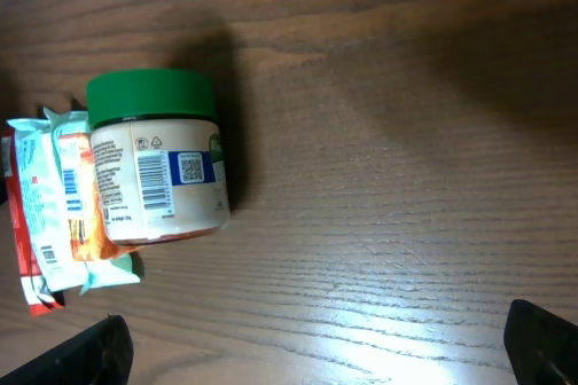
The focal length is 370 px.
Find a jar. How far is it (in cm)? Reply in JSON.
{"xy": [155, 138], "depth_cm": 18.0}
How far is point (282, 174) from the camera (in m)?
0.220
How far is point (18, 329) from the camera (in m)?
0.331
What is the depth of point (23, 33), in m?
0.288
